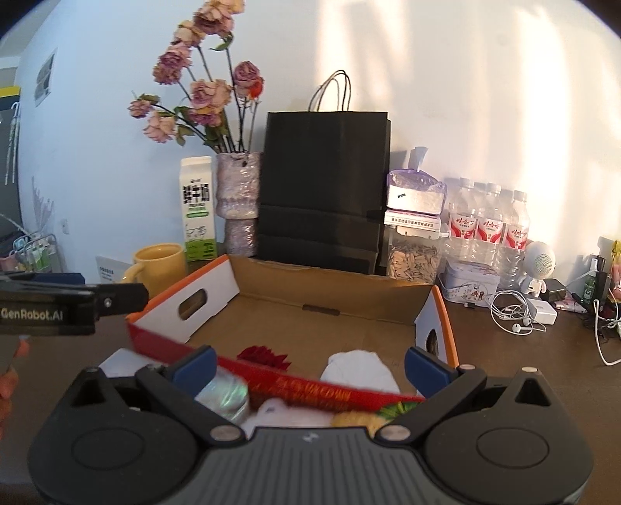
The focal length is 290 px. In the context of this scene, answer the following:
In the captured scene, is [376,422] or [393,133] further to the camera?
[393,133]

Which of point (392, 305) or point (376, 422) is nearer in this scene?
point (376, 422)

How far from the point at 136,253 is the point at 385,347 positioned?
43.4 cm

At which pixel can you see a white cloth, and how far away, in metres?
[359,369], 0.310 metres

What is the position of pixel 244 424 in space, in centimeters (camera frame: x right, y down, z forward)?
(-5.2, 11.2, 20.1)

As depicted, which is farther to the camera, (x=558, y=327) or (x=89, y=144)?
(x=89, y=144)

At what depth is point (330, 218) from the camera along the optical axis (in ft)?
1.799

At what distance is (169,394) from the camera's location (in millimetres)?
68

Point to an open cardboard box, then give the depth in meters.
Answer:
(330, 295), 0.433 meters

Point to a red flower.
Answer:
(264, 355)

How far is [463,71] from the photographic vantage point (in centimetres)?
43.2

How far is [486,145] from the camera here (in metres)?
0.481

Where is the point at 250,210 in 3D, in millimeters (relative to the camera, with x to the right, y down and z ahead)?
(-132, -151, 605)

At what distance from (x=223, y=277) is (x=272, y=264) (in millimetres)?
80

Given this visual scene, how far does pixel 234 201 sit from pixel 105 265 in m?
0.896

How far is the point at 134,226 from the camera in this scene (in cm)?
91.3

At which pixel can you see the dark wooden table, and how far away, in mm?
(524, 349), 349 mm

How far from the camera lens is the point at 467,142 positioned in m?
0.496

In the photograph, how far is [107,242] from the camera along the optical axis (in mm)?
1015

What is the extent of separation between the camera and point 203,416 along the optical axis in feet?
0.198

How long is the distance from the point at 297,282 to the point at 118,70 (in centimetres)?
112.5
